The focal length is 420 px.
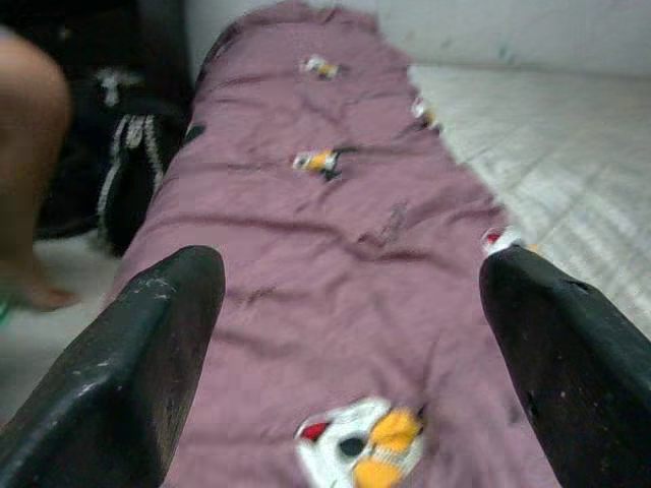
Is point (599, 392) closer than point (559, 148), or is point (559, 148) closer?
point (599, 392)

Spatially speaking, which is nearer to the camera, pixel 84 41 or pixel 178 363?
pixel 178 363

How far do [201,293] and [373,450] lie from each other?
0.243 m

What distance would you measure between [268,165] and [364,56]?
598 millimetres

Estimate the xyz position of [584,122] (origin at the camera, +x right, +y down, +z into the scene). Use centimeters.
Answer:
(59.5, -28.2, 95.6)

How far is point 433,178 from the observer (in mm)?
600

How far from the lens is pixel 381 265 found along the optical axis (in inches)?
17.82

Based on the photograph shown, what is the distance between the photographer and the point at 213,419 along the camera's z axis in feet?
0.985

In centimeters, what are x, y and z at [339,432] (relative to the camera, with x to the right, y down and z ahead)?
(0.8, 13.3, 29.0)

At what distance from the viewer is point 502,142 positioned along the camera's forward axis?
0.819m

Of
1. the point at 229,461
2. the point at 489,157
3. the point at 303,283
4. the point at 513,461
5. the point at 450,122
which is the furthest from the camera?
the point at 450,122

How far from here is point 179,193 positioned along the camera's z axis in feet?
1.853

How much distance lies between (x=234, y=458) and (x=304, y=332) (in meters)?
0.118

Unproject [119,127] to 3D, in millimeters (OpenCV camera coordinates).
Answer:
(-472, -263, 930)

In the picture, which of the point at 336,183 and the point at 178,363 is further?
the point at 336,183

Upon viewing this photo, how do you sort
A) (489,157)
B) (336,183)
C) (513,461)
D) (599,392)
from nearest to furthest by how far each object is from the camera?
(599,392) → (513,461) → (336,183) → (489,157)

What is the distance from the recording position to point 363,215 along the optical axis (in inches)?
20.23

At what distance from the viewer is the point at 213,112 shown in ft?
2.592

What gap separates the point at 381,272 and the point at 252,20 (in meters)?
0.965

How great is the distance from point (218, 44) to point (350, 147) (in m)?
0.702

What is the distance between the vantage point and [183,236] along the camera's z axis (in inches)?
18.80

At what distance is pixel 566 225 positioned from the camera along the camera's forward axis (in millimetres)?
588

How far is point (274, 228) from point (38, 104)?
1.341 ft
